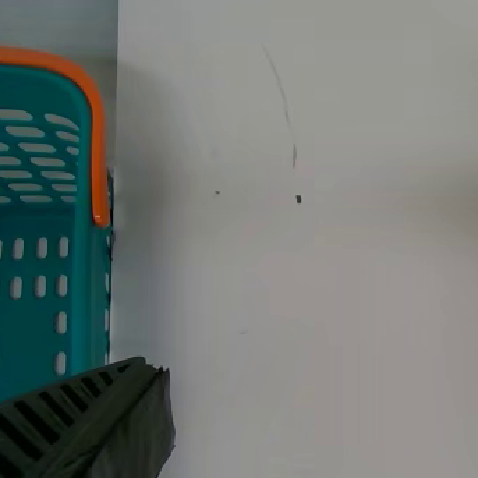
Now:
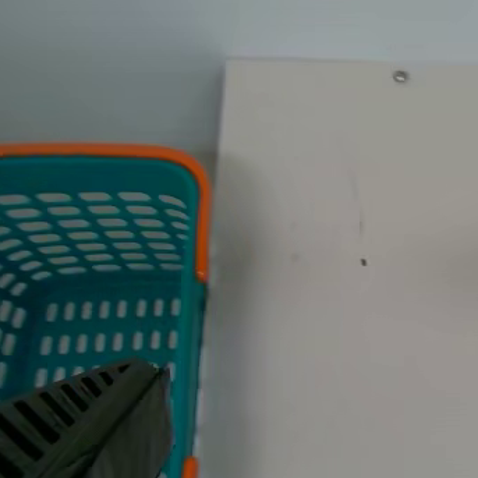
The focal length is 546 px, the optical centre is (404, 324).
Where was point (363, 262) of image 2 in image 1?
[297, 198]
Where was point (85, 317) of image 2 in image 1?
out of view
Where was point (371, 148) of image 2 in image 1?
[304, 60]
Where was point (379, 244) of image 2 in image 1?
[315, 176]
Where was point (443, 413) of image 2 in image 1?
[389, 369]
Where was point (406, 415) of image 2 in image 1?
[347, 373]
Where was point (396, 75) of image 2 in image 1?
out of view
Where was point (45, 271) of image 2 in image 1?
out of view
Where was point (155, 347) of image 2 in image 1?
[62, 293]
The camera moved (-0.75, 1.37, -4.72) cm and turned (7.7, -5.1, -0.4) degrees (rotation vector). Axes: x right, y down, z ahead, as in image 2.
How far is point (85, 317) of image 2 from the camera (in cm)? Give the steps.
Match in image 1: out of view, so can't triangulate
Estimated depth ~ 57.1 cm
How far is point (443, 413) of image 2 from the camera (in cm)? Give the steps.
Match in image 1: (389, 369)
Lens distortion: small
With the camera's turn undone = (389, 369) rotated by (-7.7, 5.1, 0.4) degrees = (437, 444)
Shift in y = 444 - 413 = 31 px
Pixels from centre = 444 - 324 = 120 px
Depth = (focal length * move down - pixels from centre * move ahead) / shift = (546 * 1.37 - 120 * (-4.72)) / 31 = (748.02 - (-566.4)) / 31 = 1314.42 / 31 = 42.4 cm
